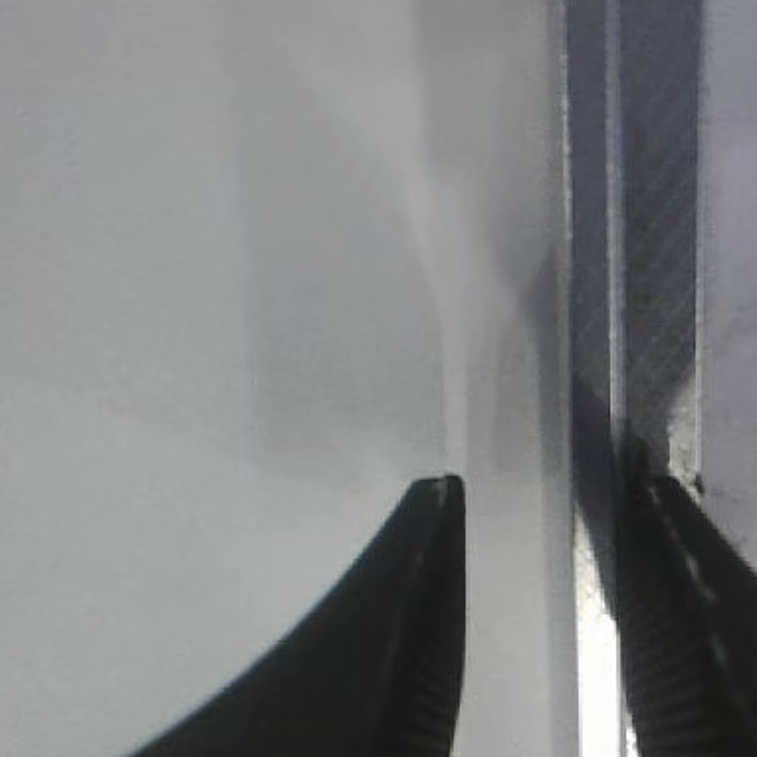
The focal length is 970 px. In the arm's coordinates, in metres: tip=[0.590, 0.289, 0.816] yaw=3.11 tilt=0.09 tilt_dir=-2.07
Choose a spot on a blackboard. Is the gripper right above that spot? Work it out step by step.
Blackboard: at (652, 244)
Going straight down, the gripper lands at: (546, 558)
Gap right in the image ≈ 0.011 m
Gap up in the image ≈ 0.042 m
Image right, in the arm's axes = (cos(yaw), sin(yaw)) = (cos(3.11), sin(3.11)) = (-1.000, 0.032)
Image up, in the arm's axes = (-sin(yaw), cos(yaw)) = (-0.032, -1.000)
Move = gap right × image right + gap up × image up = 0.011 × (-1.000, 0.032) + 0.042 × (-0.032, -1.000) = (-0.012, -0.042) m
Target = tip + move = (0.590, 0.289) + (-0.012, -0.042) = (0.578, 0.247) m
Distance to move = √((-0.012)² + (-0.042)²) = 0.044 m
Lined up (within 0.02 m)? 0.044 ≥ 0.02, so no
